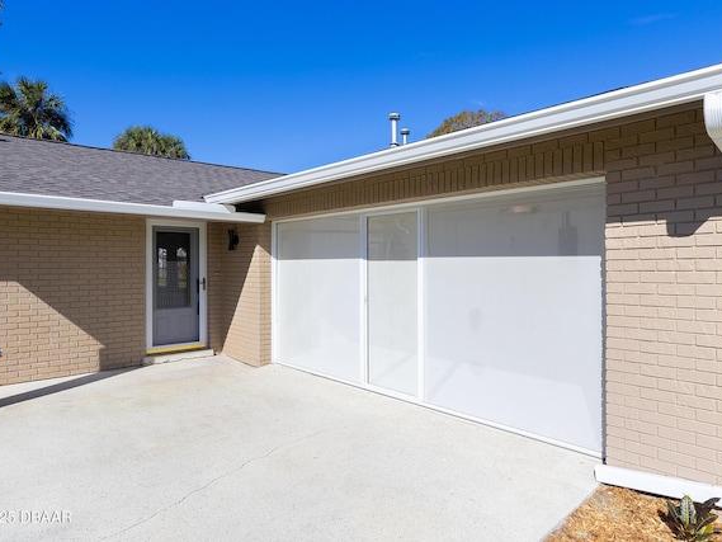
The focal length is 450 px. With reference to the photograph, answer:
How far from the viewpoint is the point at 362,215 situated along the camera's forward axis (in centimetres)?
612

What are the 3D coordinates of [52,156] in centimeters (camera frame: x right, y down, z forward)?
(-526, -195, 789)

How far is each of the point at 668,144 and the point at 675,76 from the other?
58cm

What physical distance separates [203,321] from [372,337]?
152 inches

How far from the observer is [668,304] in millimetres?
3168

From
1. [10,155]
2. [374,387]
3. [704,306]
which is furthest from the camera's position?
[10,155]

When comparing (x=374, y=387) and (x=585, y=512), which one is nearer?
(x=585, y=512)

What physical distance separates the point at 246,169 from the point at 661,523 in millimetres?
10695

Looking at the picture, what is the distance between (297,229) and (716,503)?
5928 millimetres

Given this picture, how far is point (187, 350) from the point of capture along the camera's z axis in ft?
26.8

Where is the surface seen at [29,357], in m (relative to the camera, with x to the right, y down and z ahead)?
(-4.79, 1.25, 6.70)

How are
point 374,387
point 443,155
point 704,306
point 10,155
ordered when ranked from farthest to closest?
point 10,155 → point 374,387 → point 443,155 → point 704,306

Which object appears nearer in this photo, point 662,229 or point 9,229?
point 662,229

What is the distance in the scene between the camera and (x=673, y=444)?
123 inches

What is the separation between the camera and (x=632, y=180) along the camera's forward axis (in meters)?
3.34

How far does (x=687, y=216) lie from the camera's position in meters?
3.07

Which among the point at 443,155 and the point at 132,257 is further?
the point at 132,257

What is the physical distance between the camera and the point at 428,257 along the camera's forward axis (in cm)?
526

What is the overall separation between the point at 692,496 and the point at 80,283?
7880mm

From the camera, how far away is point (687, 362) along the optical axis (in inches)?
121

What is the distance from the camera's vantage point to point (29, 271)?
668cm

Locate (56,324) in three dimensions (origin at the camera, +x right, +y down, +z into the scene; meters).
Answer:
(-4.56, 0.80, 6.92)

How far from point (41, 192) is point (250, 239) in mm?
2967
